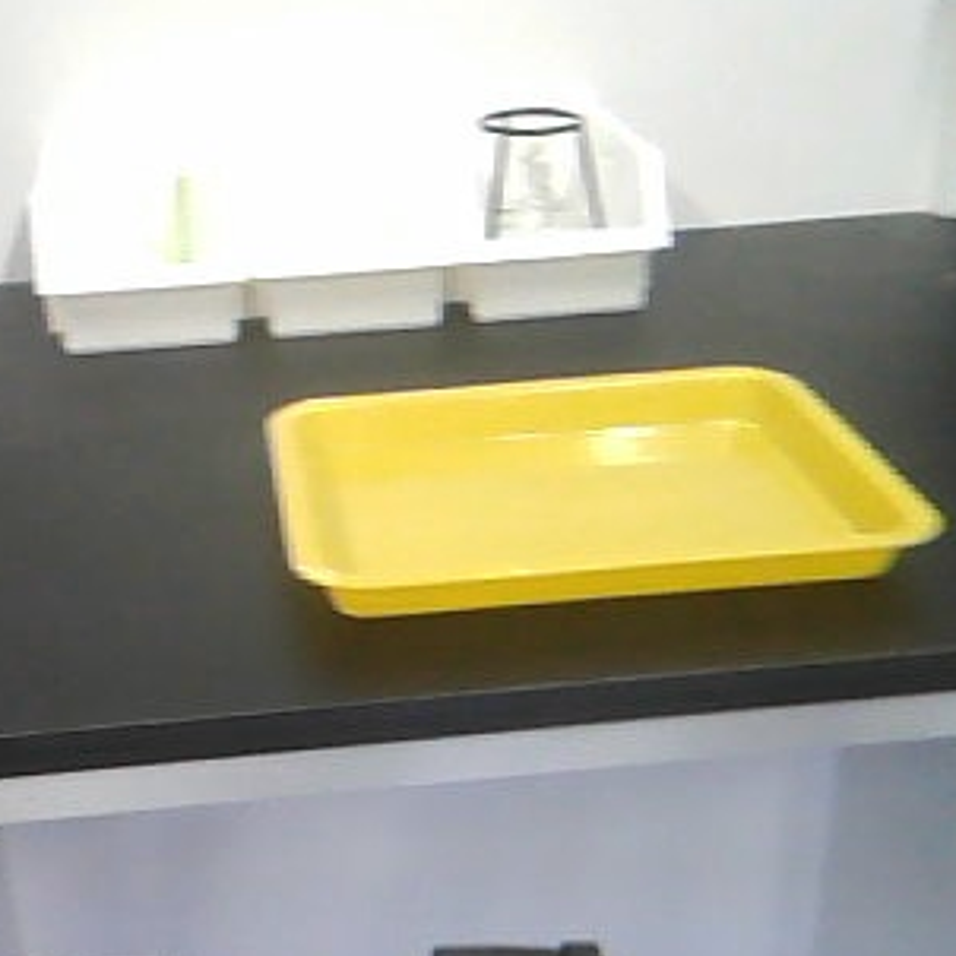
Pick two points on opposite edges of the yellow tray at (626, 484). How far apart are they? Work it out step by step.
True size: about 32.9 cm
Endpoints: (278, 512), (884, 464)
Size in pixels = sqrt((884 - 278)^2 + (512 - 464)^2) = 608 px
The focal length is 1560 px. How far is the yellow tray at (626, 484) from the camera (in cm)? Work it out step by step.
Distance from the camera = focal length * true size / size in pixels = 1560 * 32.9 / 608 = 84.4 cm
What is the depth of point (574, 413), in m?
0.970
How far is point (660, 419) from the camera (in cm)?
97.4
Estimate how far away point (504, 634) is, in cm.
77.1
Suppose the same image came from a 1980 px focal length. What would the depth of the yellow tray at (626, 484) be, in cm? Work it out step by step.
Distance from the camera = focal length * true size / size in pixels = 1980 * 32.9 / 608 = 107.1 cm
